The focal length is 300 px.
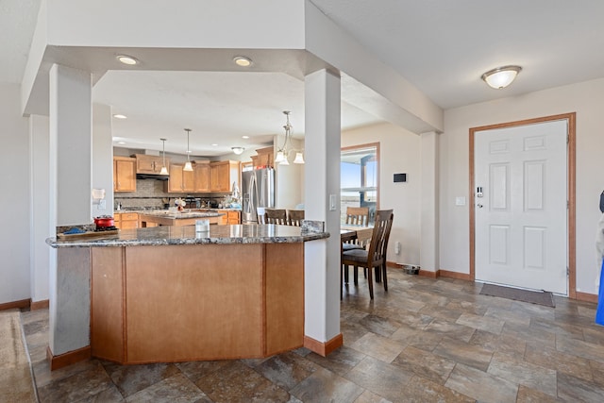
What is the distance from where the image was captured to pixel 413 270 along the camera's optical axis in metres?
4.27

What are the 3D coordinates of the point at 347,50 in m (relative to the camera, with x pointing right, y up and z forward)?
(0.35, 1.14, 2.24)

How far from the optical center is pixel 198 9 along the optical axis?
5.72 feet

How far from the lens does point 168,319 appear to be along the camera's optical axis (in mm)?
2018

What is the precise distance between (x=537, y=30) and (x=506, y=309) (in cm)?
248

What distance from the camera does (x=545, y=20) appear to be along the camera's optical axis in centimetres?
209

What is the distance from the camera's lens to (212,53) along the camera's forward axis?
1.83 m

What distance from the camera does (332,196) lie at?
7.04 ft

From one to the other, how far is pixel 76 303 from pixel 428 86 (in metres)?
3.78

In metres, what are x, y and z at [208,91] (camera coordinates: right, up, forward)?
(-1.05, 1.24, 3.31)

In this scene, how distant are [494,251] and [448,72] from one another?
230cm

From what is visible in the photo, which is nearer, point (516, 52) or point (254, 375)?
point (254, 375)

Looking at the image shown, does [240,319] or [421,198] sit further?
[421,198]

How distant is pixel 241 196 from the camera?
6941mm

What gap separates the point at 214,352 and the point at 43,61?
2.22m

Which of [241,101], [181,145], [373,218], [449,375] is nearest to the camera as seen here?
[449,375]

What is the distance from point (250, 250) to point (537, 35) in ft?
8.94

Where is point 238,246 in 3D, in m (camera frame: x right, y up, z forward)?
(-0.44, -0.31, 2.04)

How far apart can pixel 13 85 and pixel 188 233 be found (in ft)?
9.05

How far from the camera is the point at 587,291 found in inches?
124

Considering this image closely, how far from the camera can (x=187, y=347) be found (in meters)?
2.03

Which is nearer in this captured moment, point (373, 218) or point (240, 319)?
point (240, 319)

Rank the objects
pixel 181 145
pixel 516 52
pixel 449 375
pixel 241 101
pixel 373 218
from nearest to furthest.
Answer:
pixel 449 375, pixel 516 52, pixel 241 101, pixel 373 218, pixel 181 145
